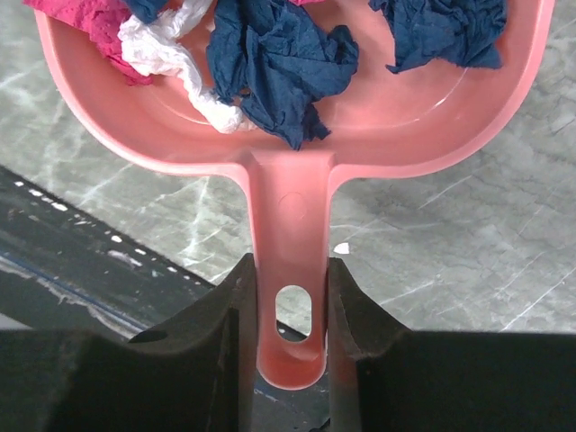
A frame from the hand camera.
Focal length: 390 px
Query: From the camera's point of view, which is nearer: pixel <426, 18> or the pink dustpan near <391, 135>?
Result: Pixel <426, 18>.
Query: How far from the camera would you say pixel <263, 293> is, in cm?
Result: 13.4 centimetres.
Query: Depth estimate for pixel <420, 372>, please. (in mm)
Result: 32 millimetres.
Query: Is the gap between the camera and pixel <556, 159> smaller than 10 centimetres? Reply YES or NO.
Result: NO.
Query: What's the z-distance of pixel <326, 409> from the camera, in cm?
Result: 29.6 centimetres.
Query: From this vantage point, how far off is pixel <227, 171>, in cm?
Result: 12.1 centimetres.
